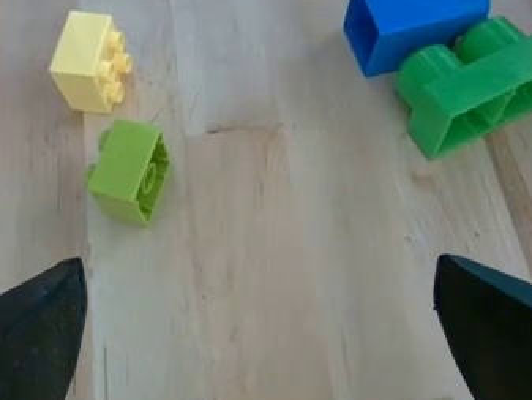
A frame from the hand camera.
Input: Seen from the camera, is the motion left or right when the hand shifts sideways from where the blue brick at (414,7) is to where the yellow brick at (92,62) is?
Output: left
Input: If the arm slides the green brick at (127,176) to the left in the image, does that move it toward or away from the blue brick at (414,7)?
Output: away from
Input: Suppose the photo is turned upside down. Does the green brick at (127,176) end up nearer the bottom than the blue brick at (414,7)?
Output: no
